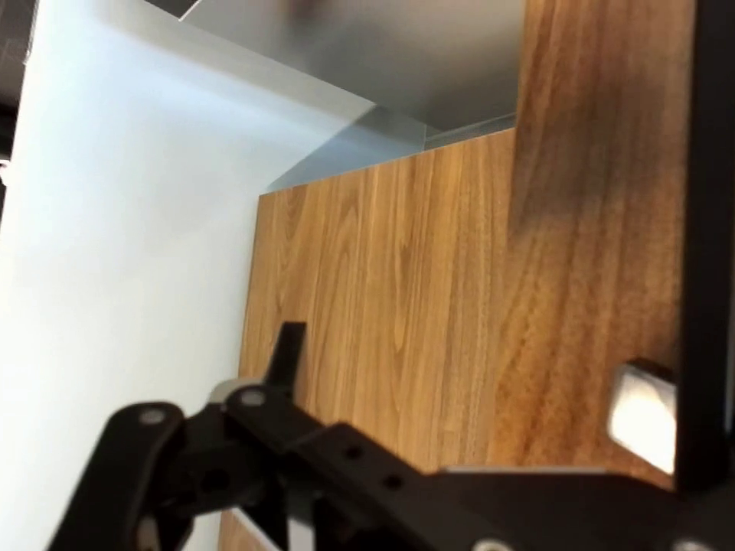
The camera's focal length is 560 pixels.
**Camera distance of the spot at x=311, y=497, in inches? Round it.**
The spot at x=311, y=497 sits about 4 in away.

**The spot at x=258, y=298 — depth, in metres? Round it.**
0.78 m or so.

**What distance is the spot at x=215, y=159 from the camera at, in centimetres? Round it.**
Looks like 79 cm.

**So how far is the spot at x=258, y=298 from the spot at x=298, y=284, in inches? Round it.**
About 4 in, straight-line.

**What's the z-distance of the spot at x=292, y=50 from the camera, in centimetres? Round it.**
72 cm or so.

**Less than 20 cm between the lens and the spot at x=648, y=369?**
Yes

